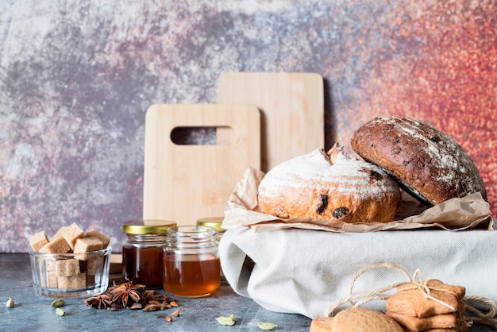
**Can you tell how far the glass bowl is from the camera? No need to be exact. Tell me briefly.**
Roughly 97 centimeters.

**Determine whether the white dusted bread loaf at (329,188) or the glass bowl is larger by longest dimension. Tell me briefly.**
The white dusted bread loaf.

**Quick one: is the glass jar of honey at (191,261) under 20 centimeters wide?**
yes

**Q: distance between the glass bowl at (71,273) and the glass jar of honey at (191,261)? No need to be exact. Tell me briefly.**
roughly 14 centimeters

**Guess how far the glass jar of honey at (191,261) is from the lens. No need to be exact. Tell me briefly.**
Depth: 98 centimeters.

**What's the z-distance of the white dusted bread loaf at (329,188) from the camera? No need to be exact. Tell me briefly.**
I'd estimate 93 centimeters.

